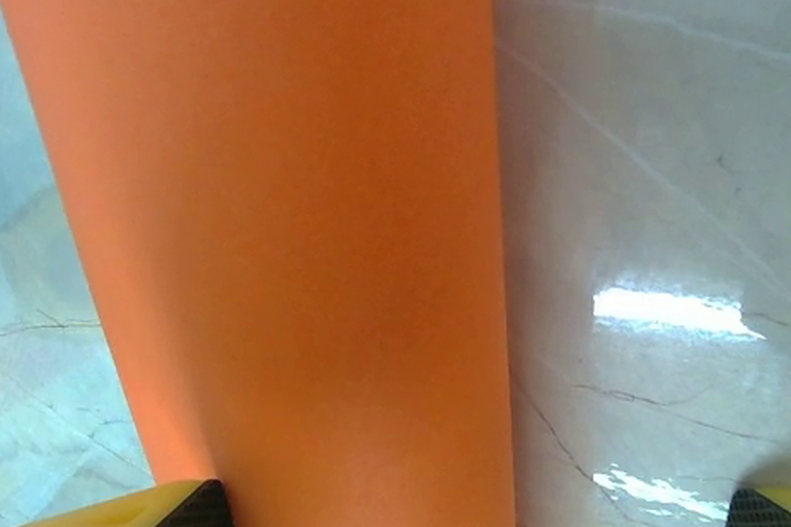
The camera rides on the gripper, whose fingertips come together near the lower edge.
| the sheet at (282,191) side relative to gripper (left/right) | Left. |
